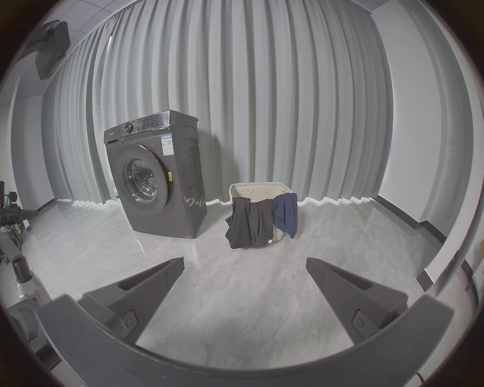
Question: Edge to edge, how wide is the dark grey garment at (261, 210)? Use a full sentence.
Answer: The width across the dark grey garment at (261, 210) works out to 5.2 inches.

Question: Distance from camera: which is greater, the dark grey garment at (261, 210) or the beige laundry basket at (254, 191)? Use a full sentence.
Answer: From the camera's viewpoint, the farther of the dark grey garment at (261, 210) and the beige laundry basket at (254, 191) is the beige laundry basket.

